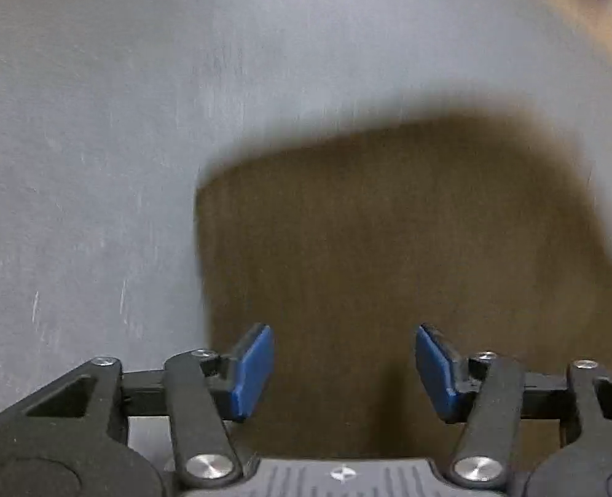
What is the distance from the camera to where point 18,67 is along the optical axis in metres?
0.303

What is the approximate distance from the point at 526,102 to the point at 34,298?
542 mm

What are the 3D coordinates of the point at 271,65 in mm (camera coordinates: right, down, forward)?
(-33, -165, 389)

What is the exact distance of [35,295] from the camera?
0.721ft

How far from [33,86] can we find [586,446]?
0.388 metres

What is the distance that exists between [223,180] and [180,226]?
0.143 ft

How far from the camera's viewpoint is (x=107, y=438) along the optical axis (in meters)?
0.067

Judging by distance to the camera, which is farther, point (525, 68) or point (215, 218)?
point (525, 68)

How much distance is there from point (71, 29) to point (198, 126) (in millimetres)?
181

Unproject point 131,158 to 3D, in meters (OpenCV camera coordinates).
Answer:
(-0.119, -0.059, 0.288)

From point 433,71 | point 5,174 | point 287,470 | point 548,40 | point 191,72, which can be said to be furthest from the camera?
point 548,40

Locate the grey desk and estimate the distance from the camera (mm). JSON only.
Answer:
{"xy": [53, 133], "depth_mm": 280}

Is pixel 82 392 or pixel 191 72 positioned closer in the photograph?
pixel 82 392

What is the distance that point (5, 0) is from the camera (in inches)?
13.67

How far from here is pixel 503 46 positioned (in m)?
0.574

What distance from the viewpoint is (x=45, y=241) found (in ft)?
0.782

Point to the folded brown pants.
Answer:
[397,255]

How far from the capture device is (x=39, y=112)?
286 mm

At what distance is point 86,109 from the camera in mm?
300
